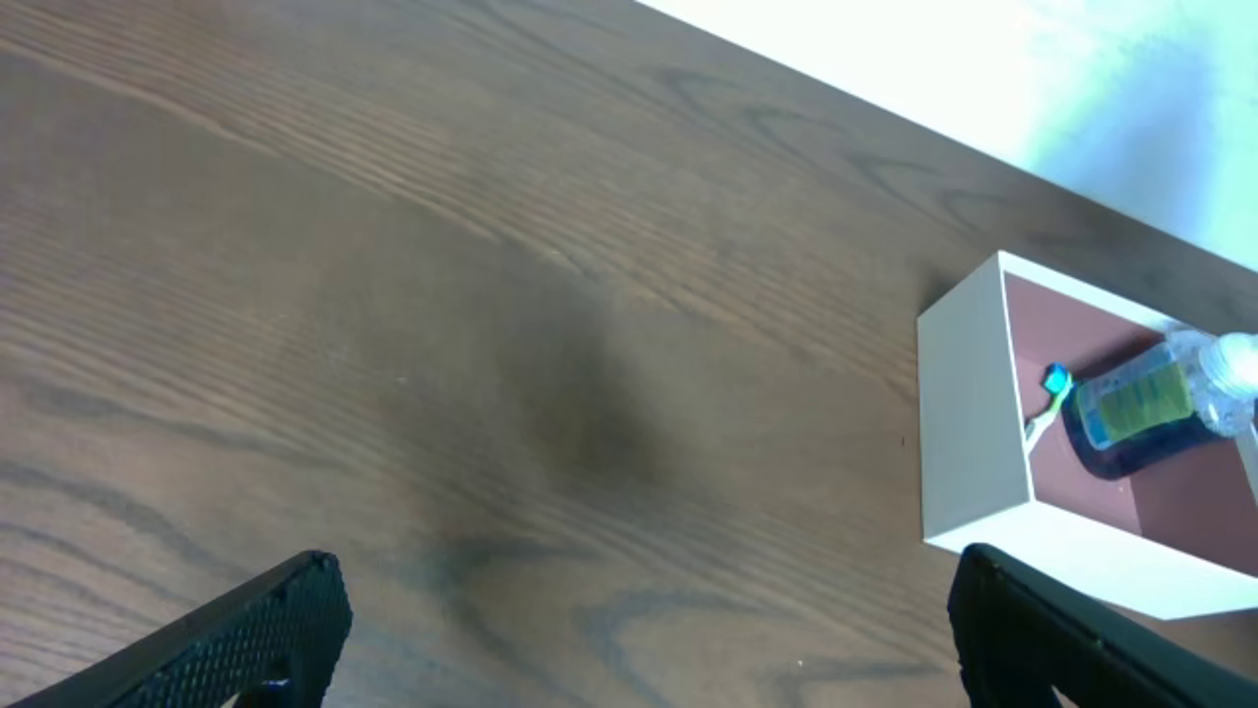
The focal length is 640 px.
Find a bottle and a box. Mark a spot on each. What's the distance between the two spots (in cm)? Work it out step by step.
Bottle: at (1168, 404), depth ~ 43.4 cm
Box: at (1025, 311), depth ~ 47.0 cm
Difference across the image ~ 10.2 cm
Depth difference = 47.0 - 43.4 = 3.6 cm
Total distance = sqrt(difference across the image**2 + depth difference**2) = sqrt(10.2**2 + 3.6**2) = 10.8 cm
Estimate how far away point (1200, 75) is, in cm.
55.1
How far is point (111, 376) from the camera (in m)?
0.33
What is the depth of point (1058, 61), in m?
0.57
